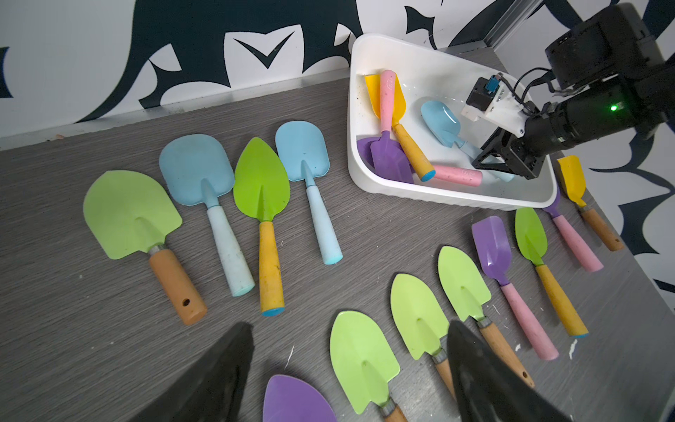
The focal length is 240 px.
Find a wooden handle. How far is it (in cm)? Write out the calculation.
Position in the image: (172, 276)
Edge pixels: (158, 252), (198, 320)
Span in the image = √((198 − 158)² + (320 − 252)²) = 79 px
Actual span ≈ 8.1 cm
Distance from the camera = focal length × actual span / span in the image = 240 × 8.1 / 79 = 24.6 cm
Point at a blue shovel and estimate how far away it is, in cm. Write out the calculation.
Position in the image: (195, 167)
Edge pixels: (183, 136), (246, 292)
Span in the image = √((246 − 183)² + (292 − 136)²) = 168 px
Actual span ≈ 20.1 cm
Distance from the camera = focal length × actual span / span in the image = 240 × 20.1 / 168 = 28.7 cm
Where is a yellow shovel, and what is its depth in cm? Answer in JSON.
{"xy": [570, 164], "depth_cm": 49.4}
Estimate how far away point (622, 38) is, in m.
0.233
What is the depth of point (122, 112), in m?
0.321
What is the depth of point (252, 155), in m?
0.316
